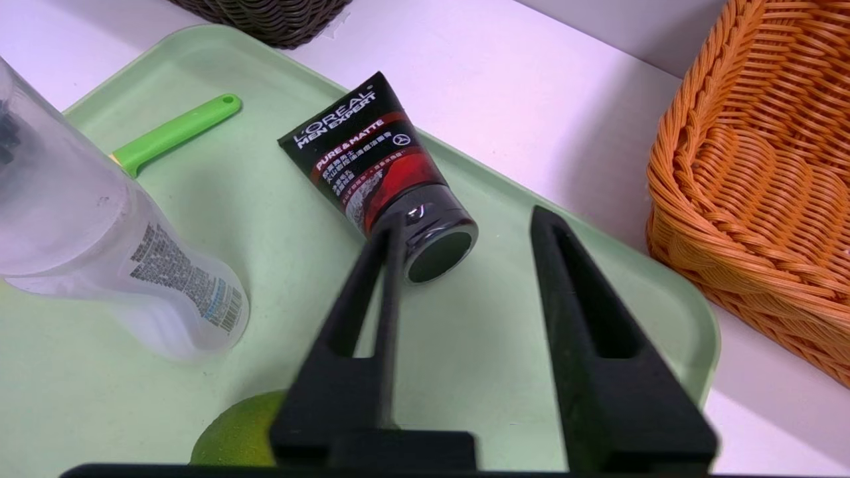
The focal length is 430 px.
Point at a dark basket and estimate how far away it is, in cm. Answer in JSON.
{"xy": [281, 22], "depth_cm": 27.4}
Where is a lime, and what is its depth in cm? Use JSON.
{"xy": [231, 445], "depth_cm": 14.4}
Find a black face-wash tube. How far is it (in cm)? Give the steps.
Position in the image: (355, 148)
Edges: (347, 216), (432, 159)
Span in the image = √((432 − 347)² + (216 − 159)²) = 102 px
True span ≈ 5.2 cm
Depth = focal length × true span / span in the image = 430 × 5.2 / 102 = 21.9 cm
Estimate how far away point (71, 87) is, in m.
0.276
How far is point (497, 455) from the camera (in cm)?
20.0
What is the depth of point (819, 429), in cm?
21.8
